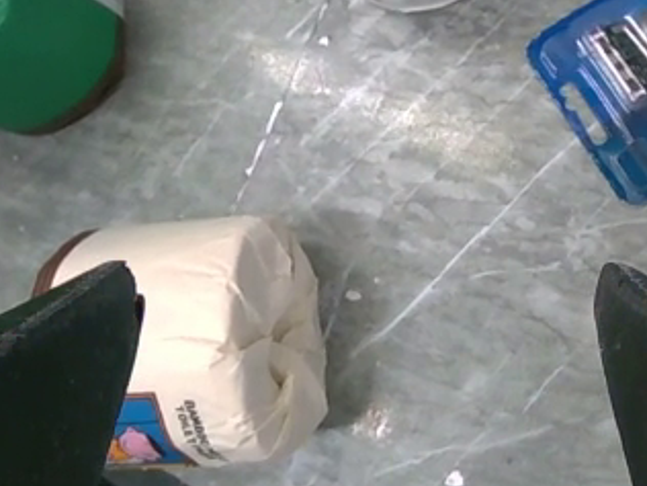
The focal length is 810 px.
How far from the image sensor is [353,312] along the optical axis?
1.424 feet

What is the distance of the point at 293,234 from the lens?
41.9cm

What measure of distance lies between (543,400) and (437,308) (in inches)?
2.76

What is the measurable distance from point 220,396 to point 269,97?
0.612 ft

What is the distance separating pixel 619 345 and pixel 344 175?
31.4 centimetres

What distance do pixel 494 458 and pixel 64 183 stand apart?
296 millimetres

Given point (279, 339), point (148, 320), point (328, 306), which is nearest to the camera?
point (148, 320)

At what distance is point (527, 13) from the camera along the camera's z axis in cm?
41.3

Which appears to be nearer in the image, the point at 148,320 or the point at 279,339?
the point at 148,320

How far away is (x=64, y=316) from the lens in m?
0.122

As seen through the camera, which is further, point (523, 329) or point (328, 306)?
point (328, 306)

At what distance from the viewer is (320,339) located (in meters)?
0.430

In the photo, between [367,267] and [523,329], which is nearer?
[523,329]

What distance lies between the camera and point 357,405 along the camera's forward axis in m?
0.431

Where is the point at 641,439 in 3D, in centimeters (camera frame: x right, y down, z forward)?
(4.9, 3.0, 12.1)

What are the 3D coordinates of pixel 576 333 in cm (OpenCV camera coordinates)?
(12.6, 4.5, 39.5)

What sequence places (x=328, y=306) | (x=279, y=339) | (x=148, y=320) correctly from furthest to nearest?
(x=328, y=306) > (x=279, y=339) > (x=148, y=320)

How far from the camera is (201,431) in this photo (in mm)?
352

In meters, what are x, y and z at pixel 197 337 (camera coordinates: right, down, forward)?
(-0.051, 0.039, 0.343)

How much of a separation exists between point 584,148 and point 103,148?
11.02 inches

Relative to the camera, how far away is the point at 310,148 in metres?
0.448

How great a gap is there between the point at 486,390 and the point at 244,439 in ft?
0.427

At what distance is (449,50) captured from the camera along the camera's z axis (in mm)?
425
